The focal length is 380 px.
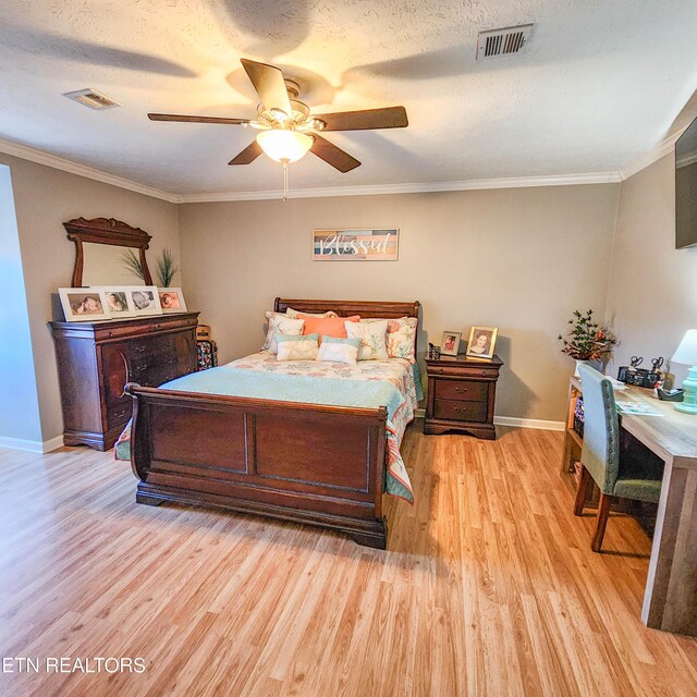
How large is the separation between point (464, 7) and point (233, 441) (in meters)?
2.44

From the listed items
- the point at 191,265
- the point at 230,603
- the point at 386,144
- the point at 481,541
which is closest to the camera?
the point at 230,603

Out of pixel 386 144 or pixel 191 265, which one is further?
pixel 191 265

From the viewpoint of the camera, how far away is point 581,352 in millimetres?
3432

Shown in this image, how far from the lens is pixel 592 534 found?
229cm

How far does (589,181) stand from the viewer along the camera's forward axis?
3650mm

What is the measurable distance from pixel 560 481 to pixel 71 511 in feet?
11.6

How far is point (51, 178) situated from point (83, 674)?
370 centimetres

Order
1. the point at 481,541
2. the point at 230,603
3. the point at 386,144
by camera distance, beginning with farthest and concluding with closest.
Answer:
the point at 386,144, the point at 481,541, the point at 230,603

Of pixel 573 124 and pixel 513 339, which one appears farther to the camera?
pixel 513 339

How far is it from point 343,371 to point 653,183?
2.87m

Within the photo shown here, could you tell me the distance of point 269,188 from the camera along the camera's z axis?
4391mm

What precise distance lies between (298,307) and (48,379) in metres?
2.47

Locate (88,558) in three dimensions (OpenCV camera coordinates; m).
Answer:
(-1.43, 1.15, 2.08)

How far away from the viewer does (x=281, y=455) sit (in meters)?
2.34

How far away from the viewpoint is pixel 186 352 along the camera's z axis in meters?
4.50

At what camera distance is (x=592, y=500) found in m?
2.61

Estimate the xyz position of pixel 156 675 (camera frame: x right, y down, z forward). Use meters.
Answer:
(-0.74, 1.27, 1.46)

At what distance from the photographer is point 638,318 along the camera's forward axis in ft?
10.2

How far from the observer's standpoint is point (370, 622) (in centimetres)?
171

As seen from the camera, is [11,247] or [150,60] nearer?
[150,60]

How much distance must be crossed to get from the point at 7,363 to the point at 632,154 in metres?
5.55

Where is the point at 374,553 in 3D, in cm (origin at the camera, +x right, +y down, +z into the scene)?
(15, 117, 216)
